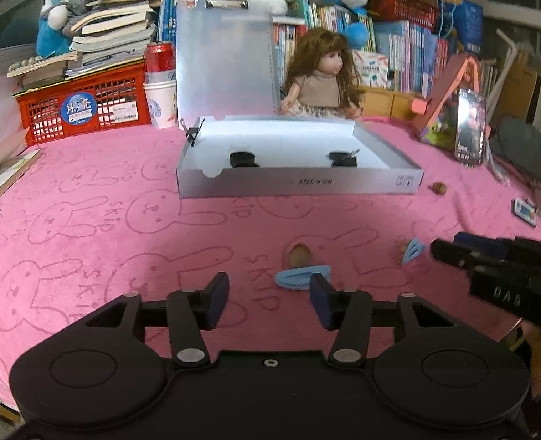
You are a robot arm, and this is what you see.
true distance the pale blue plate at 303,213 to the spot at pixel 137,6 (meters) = no pale blue plate visible
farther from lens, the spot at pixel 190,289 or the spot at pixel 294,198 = spot at pixel 294,198
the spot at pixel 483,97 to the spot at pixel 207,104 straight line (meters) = 0.618
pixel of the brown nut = 300,255
